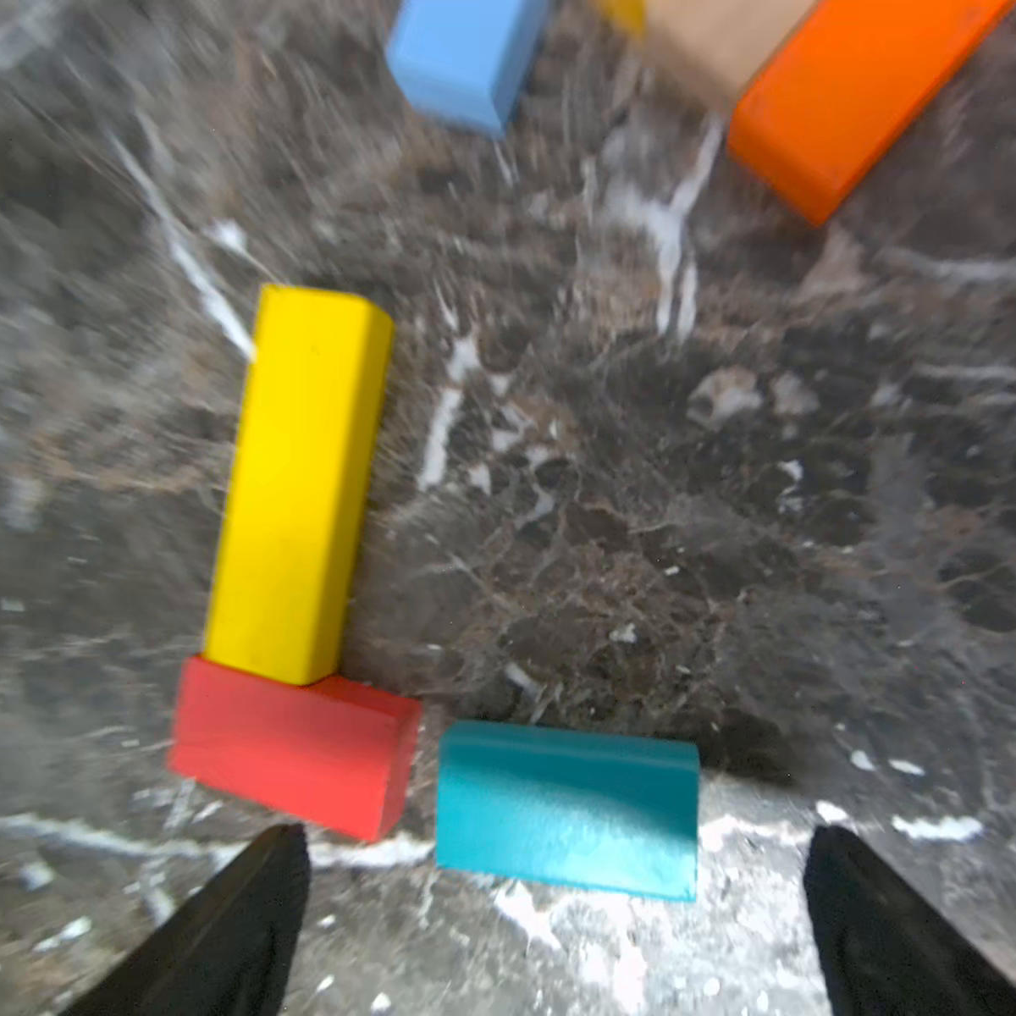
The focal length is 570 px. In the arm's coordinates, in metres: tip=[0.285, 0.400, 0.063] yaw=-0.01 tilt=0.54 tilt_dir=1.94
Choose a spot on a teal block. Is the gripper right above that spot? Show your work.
Teal block: at (557, 806)
Spot straight below the gripper: (585, 776)
Offset right in the picture ≈ -0.006 m
Offset up in the picture ≈ -0.007 m
Picture right, in the arm's axes = (cos(yaw), sin(yaw)) = (cos(-0.01), sin(-0.01)) = (1.000, -0.010)
Picture up, in the arm's axes = (-sin(yaw), cos(yaw)) = (0.010, 1.000)
Move = offset right × picture right + offset up × picture up = -0.006 × (1.000, -0.010) + (-0.007) × (0.010, 1.000) = (-0.006, -0.007) m
Target = tip + move = (0.285, 0.400) + (-0.006, -0.007) = (0.279, 0.393) m
Distance to move = √((-0.006)² + (-0.007)²) = 0.009 m
Lined up (within 0.02 m)? 0.009 < 0.02, so yes
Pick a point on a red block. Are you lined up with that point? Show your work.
Red block: at (309, 749)
Spot straight below the gripper: (585, 776)
Offset right in the picture ≈ -0.068 m
Offset up in the picture ≈ -0.001 m
Picture right, in the arm's axes = (cos(yaw), sin(yaw)) = (cos(-0.01), sin(-0.01)) = (1.000, -0.010)
Picture up, in the arm's axes = (-sin(yaw), cos(yaw)) = (0.010, 1.000)
Move = offset right × picture right + offset up × picture up = -0.068 × (1.000, -0.010) + (-0.001) × (0.010, 1.000) = (-0.068, 0.000) m
Target = tip + move = (0.285, 0.400) + (-0.068, 0.000) = (0.217, 0.400) m
Distance to move = √((-0.068)² + 0.000²) = 0.068 m
Lined up (within 0.02 m)? 0.068 ≥ 0.02, so no
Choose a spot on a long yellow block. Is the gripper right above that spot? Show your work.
Long yellow block: at (315, 389)
Spot straight below the gripper: (585, 776)
Offset right in the picture ≈ -0.067 m
Offset up in the picture ≈ 0.081 m
Picture right, in the arm's axes = (cos(yaw), sin(yaw)) = (cos(-0.01), sin(-0.01)) = (1.000, -0.010)
Picture up, in the arm's axes = (-sin(yaw), cos(yaw)) = (0.010, 1.000)
Move = offset right × picture right + offset up × picture up = -0.067 × (1.000, -0.010) + 0.081 × (0.010, 1.000) = (-0.066, 0.082) m
Target = tip + move = (0.285, 0.400) + (-0.066, 0.082) = (0.219, 0.482) m
Distance to move = √((-0.066)² + 0.082²) = 0.105 m
Lined up (within 0.02 m)? 0.105 ≥ 0.02, so no
